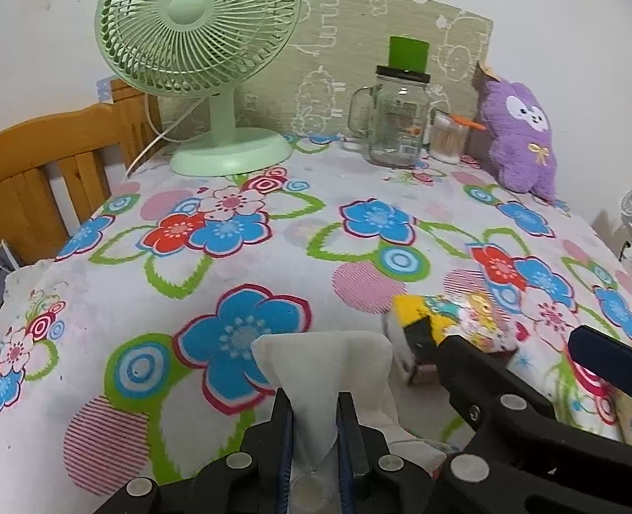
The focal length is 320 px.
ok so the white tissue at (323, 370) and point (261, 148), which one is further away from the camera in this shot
Point (261, 148).
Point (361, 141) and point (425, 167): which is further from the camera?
Point (361, 141).
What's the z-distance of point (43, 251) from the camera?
Roughly 58.0 cm.
